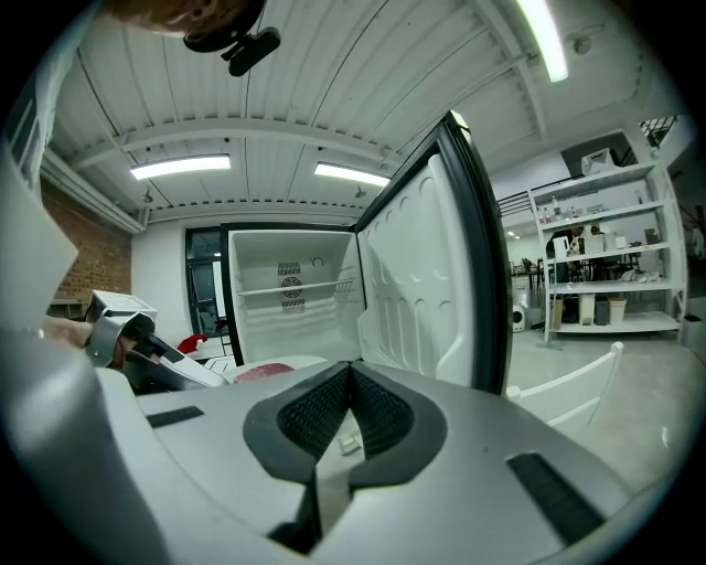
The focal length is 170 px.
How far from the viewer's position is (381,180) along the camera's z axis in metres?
2.301

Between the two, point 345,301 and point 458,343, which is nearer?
point 458,343

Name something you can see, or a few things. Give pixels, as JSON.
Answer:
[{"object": "ribbed panel ceiling", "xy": [332, 100]}]

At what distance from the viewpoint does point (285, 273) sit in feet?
2.049

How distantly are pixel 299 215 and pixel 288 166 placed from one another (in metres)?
1.421

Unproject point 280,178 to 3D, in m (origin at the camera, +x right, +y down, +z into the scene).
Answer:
(-1.168, -1.719, 2.384)

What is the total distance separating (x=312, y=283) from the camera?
678 millimetres

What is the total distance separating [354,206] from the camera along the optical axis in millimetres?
4012

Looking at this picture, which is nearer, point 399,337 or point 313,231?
point 399,337

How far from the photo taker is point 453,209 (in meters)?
0.172

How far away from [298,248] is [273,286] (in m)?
0.171

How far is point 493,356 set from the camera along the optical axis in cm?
13.9

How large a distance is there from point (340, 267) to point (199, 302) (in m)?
3.492

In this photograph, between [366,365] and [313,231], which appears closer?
[366,365]

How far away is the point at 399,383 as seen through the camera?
7.7cm

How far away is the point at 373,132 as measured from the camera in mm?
1721

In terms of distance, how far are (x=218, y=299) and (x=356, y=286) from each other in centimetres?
273.3

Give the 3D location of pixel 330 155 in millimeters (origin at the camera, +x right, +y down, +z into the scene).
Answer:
(-305, -1845, 2074)
